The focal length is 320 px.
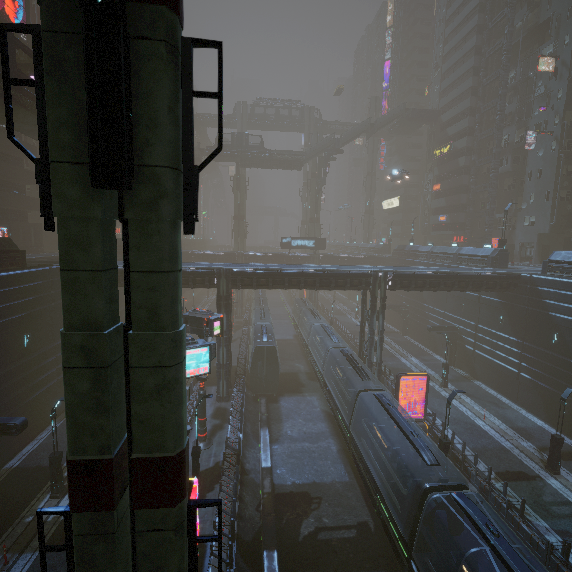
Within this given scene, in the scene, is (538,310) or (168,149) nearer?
(168,149)

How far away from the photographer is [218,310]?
27.3m

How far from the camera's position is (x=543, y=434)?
82.2 ft

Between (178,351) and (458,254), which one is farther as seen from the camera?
(458,254)

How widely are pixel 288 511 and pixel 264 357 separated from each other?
12.9m

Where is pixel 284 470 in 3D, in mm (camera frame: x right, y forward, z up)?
(-110, 21952, -12493)

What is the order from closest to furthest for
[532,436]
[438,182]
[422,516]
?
1. [422,516]
2. [532,436]
3. [438,182]

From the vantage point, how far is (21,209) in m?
37.1

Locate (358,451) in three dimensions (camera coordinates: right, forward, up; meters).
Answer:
(4.40, 19.68, -10.05)

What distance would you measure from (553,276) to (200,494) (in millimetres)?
30574

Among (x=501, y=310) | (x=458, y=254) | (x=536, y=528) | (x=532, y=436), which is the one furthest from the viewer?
(x=458, y=254)

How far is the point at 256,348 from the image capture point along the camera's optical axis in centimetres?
2951

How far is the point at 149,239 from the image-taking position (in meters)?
5.68

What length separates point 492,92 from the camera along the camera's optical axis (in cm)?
4944

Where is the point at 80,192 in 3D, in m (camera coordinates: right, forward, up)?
(-3.50, 5.41, 1.60)

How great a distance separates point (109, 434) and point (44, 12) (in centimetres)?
723

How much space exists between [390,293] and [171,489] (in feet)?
178

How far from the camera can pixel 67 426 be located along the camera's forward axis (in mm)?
5983

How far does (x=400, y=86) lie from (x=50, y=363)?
90.9 meters

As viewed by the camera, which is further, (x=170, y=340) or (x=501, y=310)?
(x=501, y=310)

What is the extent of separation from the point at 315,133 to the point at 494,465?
198ft

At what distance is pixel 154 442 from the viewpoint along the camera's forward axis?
6.18 metres

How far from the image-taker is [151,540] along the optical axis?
6.47 metres
